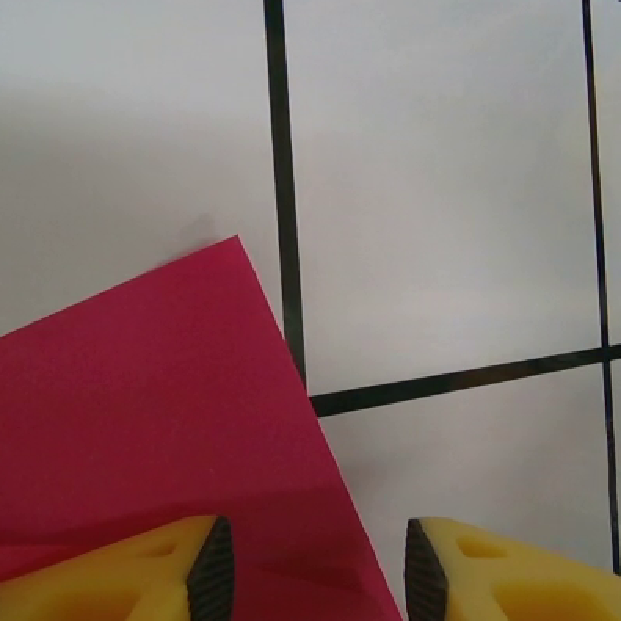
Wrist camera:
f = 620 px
Is the paper seen at x=146, y=408 to your left, gripper-wise? Write 1 for yes and 0 for no.
Answer: 1
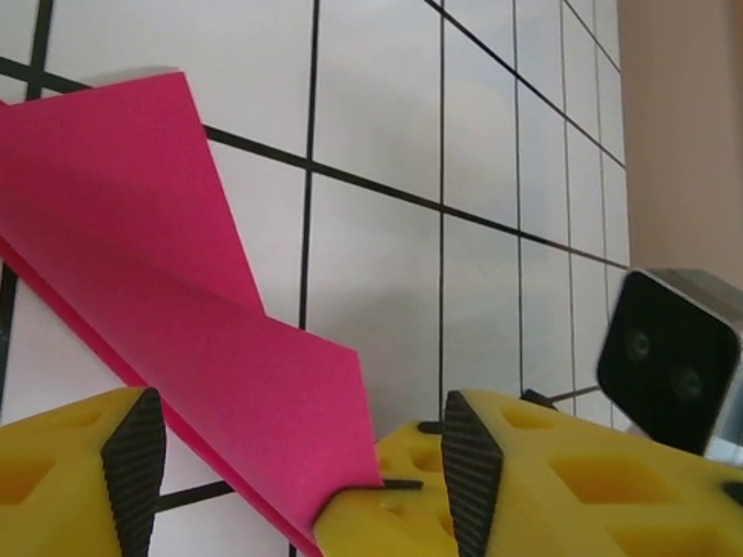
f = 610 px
Is the creased magenta-pink paper plane seen at x=91, y=187 to your left, gripper-wise? Write 1 for yes and 0 for no.
Answer: 1
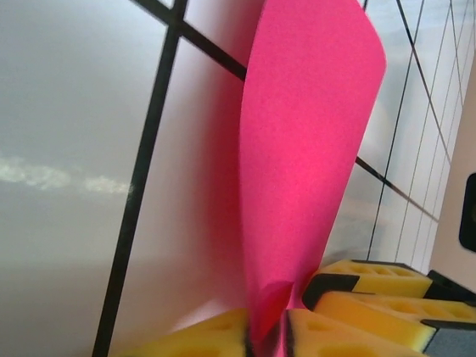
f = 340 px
Is the creased magenta-pink paper plane seen at x=316, y=63 to your left, gripper-wise? Write 1 for yes and 0 for no.
Answer: 0
